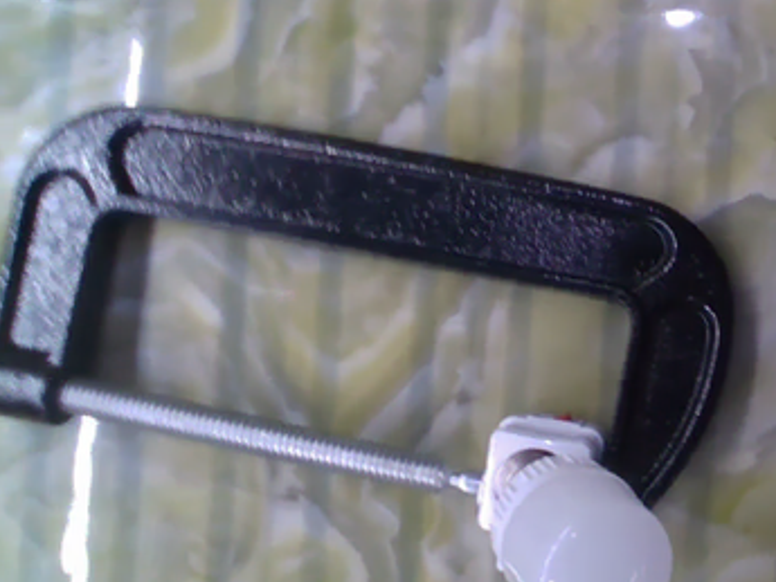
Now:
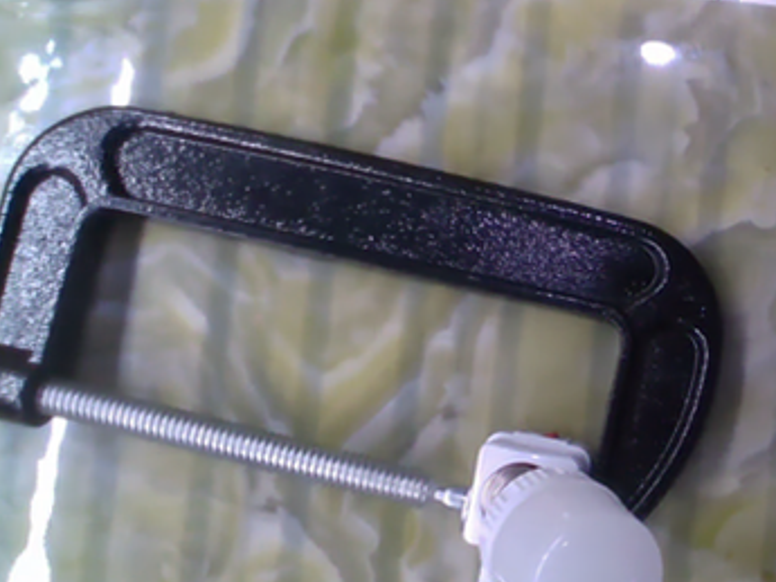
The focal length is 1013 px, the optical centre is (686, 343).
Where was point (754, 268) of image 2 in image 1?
[764, 241]
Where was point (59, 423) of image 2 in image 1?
[86, 420]
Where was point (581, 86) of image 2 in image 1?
[581, 61]
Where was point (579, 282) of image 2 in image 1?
[587, 263]
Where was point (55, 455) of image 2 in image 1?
[84, 450]
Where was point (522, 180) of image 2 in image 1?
[527, 162]
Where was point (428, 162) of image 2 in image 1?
[431, 148]
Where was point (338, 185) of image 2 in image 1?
[342, 175]
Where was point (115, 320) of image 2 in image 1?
[132, 317]
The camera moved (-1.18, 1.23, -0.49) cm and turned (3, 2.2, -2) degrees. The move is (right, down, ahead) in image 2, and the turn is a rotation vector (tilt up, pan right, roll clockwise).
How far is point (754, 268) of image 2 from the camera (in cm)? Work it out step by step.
Same point in image 1: (764, 241)
Lens distortion: small
Corrected for the turn = (764, 241) rotated by (-3, -2.2, 2) degrees = (727, 297)
Parallax in y = 297 - 268 = 29 px
Pixels from centre = 297 - 343 = -46 px
Depth = (focal length * move down - pixels from centre * move ahead) / parallax = (1013 * 1.23 - (-46) * (-0.49)) / 29 = (1245.99 - 22.54) / 29 = 1223.45 / 29 = 42.2 cm
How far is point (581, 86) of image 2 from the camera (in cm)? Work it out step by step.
Same point in image 1: (581, 61)
Lens distortion: small
Corrected for the turn = (581, 61) rotated by (-3, -2.2, 2) degrees = (552, 112)
Parallax in x = 552 - 581 = -29 px
Pixels from centre = 552 - 686 = -134 px
Depth = (focal length * move right - pixels from centre * move ahead) / parallax = (1013 * (-1.18) - (-134) * (-0.49)) / (-29) = (-1195.34 - 65.66) / (-29) = -1261 / (-29) = 43.5 cm
